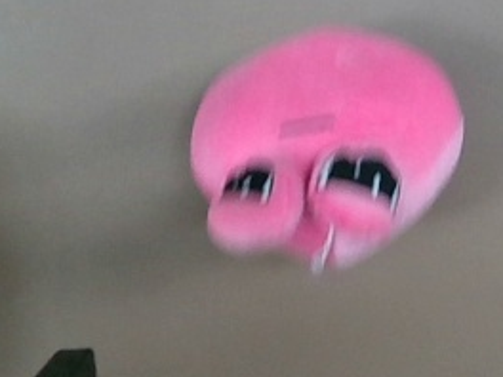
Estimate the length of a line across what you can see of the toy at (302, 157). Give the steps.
Real span ≈ 18.8 cm
Opposite edges: (202, 193), (459, 102)
Span in the image = sqrt((459 - 202)^2 + (193 - 102)^2) = 273 px
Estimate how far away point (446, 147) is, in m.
0.50
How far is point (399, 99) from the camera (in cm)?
47.9
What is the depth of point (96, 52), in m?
0.59
